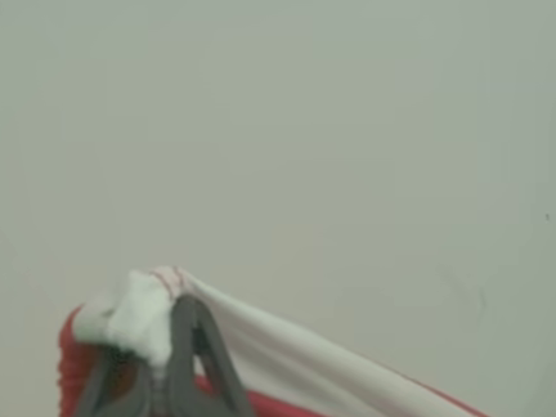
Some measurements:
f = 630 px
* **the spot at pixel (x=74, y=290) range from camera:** 0.294 m
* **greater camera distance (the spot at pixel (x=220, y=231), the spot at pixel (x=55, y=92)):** the spot at pixel (x=220, y=231)
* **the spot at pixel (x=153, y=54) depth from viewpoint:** 0.321 m
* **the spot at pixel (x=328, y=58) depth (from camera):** 0.416 m
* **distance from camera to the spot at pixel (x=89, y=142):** 0.301 m
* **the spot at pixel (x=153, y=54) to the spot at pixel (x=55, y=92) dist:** 0.056 m
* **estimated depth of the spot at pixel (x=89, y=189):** 0.301 m
